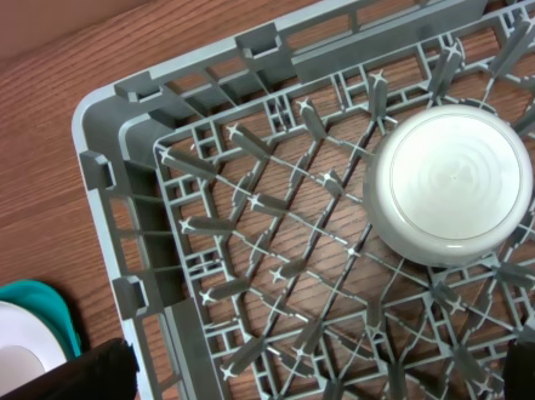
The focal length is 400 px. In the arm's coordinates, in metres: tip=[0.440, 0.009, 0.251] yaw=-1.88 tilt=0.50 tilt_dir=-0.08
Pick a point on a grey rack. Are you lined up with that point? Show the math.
Grey rack: pixel (380, 350)
Where the gripper would land: (355, 274)
Gap right in the picture ≈ 0.023 m
Gap up in the picture ≈ -0.064 m
Picture right, in the arm's axes = (cos(yaw), sin(yaw)) = (cos(-1.88), sin(-1.88)) = (-0.304, -0.953)
Picture up, in the arm's axes = (-sin(yaw), cos(yaw)) = (0.953, -0.304)
Move = gap right × picture right + gap up × picture up = 0.023 × (-0.304, -0.953) + (-0.064) × (0.953, -0.304) = (-0.068, -0.002) m
Goal = tip + move = (0.440, 0.009) + (-0.068, -0.002) = (0.372, 0.007) m
Distance to move = √((-0.068)² + (-0.002)²) = 0.068 m
Lined up (within 0.02 m)? 0.068 ≥ 0.02, so no
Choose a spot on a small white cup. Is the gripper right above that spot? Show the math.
Small white cup: pixel (448, 188)
Where the gripper would land: (355, 274)
Gap right in the picture ≈ 0.063 m
Gap up in the picture ≈ 0.063 m
Picture right, in the arm's axes = (cos(yaw), sin(yaw)) = (cos(-1.88), sin(-1.88)) = (-0.304, -0.953)
Picture up, in the arm's axes = (-sin(yaw), cos(yaw)) = (0.953, -0.304)
Move = gap right × picture right + gap up × picture up = 0.063 × (-0.304, -0.953) + 0.063 × (0.953, -0.304) = (0.041, -0.079) m
Goal = tip + move = (0.440, 0.009) + (0.041, -0.079) = (0.481, -0.070) m
Distance to move = √(0.041² + (-0.079)²) = 0.089 m
Lined up (within 0.02 m)? 0.089 ≥ 0.02, so no
